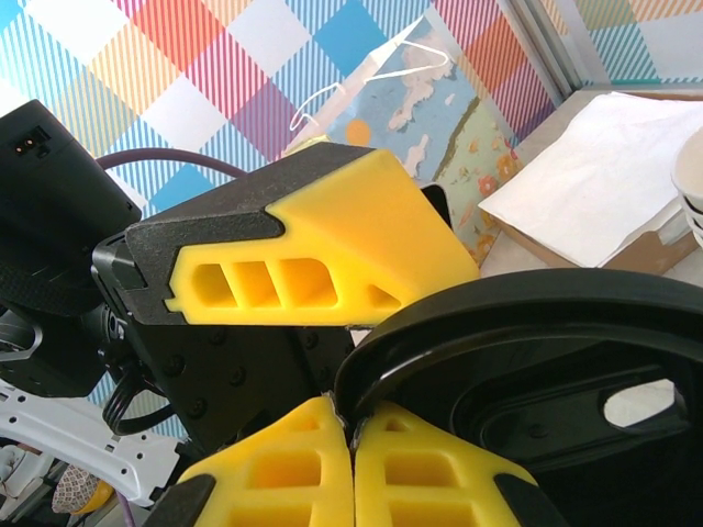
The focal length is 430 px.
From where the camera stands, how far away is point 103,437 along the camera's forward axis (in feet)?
1.386

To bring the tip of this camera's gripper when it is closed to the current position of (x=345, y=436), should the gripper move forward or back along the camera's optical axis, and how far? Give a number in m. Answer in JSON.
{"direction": "back", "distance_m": 0.018}

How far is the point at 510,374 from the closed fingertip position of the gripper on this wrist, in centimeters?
3.7

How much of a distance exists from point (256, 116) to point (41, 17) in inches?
11.31

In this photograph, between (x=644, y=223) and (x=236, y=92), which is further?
(x=236, y=92)

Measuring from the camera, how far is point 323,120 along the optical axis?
55.8 centimetres

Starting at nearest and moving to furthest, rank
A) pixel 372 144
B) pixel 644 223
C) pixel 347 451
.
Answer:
pixel 347 451 < pixel 644 223 < pixel 372 144

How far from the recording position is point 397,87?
487 millimetres

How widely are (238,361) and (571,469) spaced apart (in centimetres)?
9.6

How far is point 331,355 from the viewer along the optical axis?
164 millimetres

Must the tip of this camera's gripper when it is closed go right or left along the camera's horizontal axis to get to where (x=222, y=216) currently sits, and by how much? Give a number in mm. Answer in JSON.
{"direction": "left", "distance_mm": 24}

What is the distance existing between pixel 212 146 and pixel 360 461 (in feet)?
2.137

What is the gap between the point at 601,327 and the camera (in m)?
0.065

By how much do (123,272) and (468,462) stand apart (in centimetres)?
8.4

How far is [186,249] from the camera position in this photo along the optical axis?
87 millimetres

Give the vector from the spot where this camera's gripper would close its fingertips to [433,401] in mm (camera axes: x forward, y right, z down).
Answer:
(7, 19, -3)

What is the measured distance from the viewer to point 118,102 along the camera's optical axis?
59.7 cm

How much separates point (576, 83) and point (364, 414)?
83.4cm

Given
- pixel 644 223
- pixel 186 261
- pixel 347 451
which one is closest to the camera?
pixel 347 451

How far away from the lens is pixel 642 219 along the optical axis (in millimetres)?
368

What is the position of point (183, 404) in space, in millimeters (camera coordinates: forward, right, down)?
(125, -47, 41)

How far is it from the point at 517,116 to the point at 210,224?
2.629 ft

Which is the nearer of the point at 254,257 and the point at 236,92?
the point at 254,257

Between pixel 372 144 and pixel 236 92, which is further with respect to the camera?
pixel 236 92

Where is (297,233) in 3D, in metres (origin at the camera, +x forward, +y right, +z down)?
(0.076, -0.009, -0.006)

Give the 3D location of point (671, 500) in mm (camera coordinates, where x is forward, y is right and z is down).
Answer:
(97, 73, 53)

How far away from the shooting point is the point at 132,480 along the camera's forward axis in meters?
0.429
